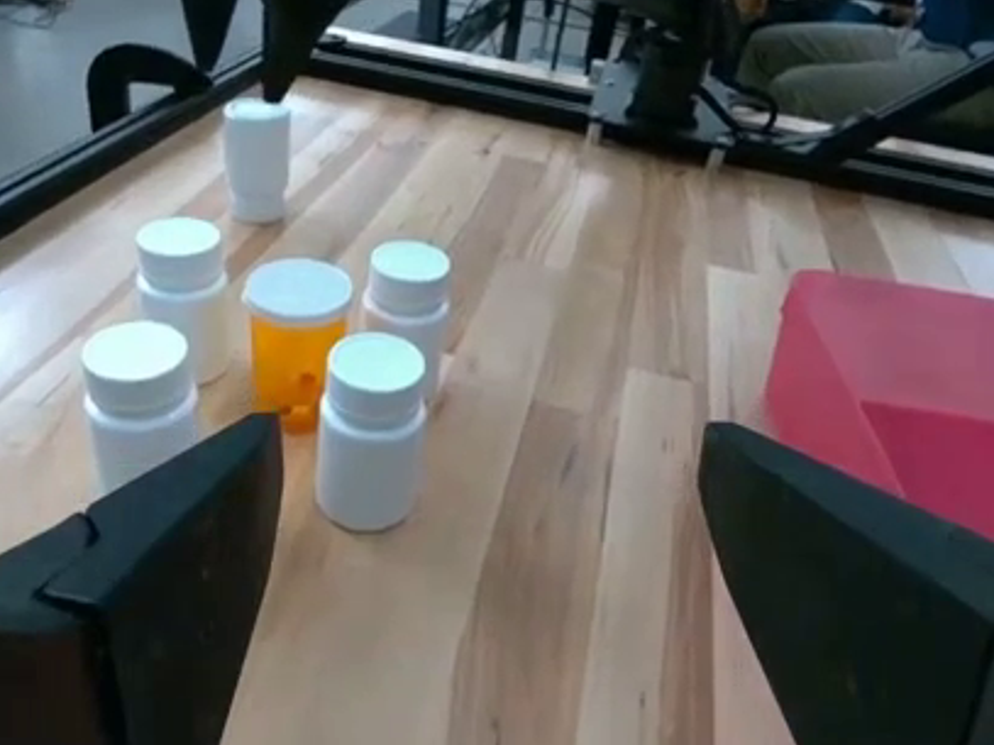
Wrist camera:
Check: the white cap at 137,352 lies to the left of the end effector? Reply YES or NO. YES
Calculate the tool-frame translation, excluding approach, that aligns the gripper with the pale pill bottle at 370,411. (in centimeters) It's 3.3 cm left and 6.9 cm down in the gripper's frame.
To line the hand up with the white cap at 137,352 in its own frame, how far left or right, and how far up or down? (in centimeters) The alignment correction needed for the white cap at 137,352 in the gripper frame is 11.4 cm left and 4.8 cm down.
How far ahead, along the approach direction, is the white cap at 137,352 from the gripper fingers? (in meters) 0.159 m in the pointing direction.
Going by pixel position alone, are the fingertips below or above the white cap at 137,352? The fingertips appear below the white cap at 137,352 in the shot.
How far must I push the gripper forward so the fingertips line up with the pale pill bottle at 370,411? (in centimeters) 15.6 cm from the fingertips.
